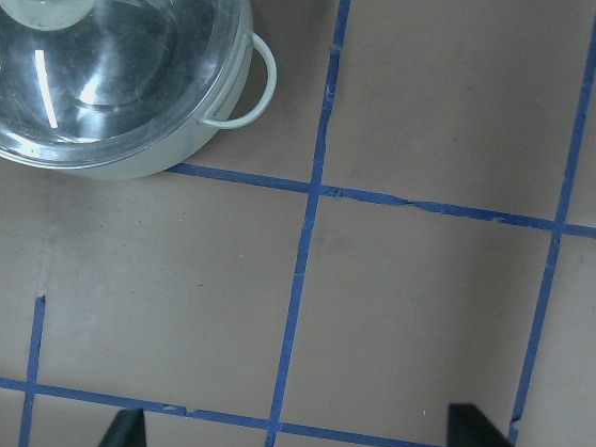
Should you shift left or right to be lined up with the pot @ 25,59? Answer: Left.
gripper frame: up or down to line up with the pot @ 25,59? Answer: Up.
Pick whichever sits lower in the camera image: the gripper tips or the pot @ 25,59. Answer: The gripper tips.
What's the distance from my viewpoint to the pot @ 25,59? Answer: Around 37.7 cm.
